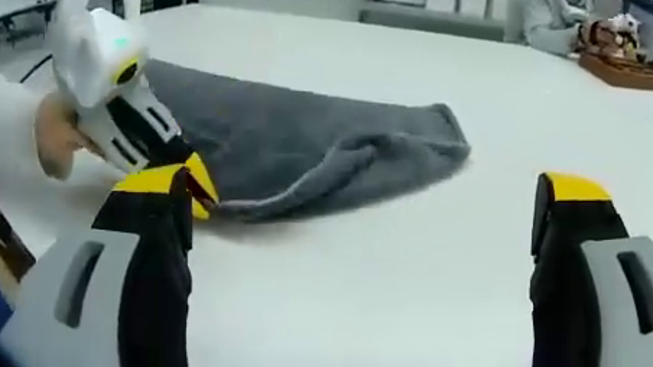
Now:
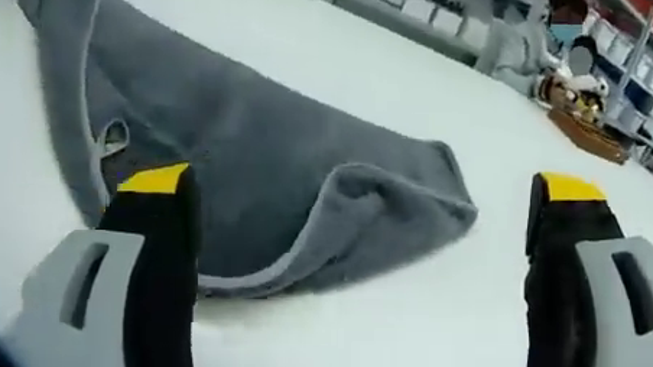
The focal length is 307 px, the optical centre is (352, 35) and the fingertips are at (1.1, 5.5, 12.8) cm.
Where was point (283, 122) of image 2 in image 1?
[294, 115]
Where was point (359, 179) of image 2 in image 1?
[355, 138]
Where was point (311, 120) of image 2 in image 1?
[318, 109]
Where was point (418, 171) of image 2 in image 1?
[415, 128]
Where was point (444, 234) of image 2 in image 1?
[434, 169]
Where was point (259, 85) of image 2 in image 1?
[275, 94]
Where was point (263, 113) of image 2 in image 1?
[278, 112]
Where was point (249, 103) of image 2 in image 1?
[267, 107]
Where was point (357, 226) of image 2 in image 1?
[351, 169]
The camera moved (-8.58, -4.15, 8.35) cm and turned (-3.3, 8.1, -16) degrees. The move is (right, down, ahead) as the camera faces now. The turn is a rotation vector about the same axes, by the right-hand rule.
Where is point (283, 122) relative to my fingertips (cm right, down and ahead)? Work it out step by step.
In image 1: (294, 115)
Lens distortion: small
Corrected for the turn = (294, 115) rotated by (3.3, -8.1, 16) degrees = (231, 74)
Parallax in x = 231 - 283 = -52 px
Pixels from centre = 231 - 352 = -121 px
Depth = (focal length * move right - pixels from centre * move ahead) / parallax = (307 * (-8.58) - (-121) * 8.35) / (-52) = (-2634.06 - (-1010.35)) / (-52) = -1623.71 / (-52) = 31.2 cm
Right of the camera: about -7.3 cm
Down from the camera: about 9.3 cm
From the fingertips = (right, down, depth) - fingertips = (-7.3, 9.3, 31.2) - (1.1, 5.5, 12.8) = (-8.4, 3.8, 18.4) cm
If I closed now, would that point be between the fingertips? no
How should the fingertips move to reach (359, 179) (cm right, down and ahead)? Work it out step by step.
In image 1: (355, 138)
Lens distortion: small
Corrected for the turn = (355, 138) rotated by (3.3, -8.1, 16) degrees = (286, 111)
Parallax in x = 286 - 359 = -73 px
Pixels from centre = 286 - 352 = -66 px
Depth = (focal length * move right - pixels from centre * move ahead) / parallax = (307 * (-8.58) - (-66) * 8.35) / (-73) = (-2634.06 - (-551.1)) / (-73) = -2082.96 / (-73) = 28.5 cm
Right of the camera: about 0.8 cm
Down from the camera: about 14.5 cm
From the fingertips = (right, down, depth) - fingertips = (0.8, 14.5, 28.5) - (1.1, 5.5, 12.8) = (-0.3, 9.0, 15.7) cm
If I closed now, would that point be between the fingertips? no
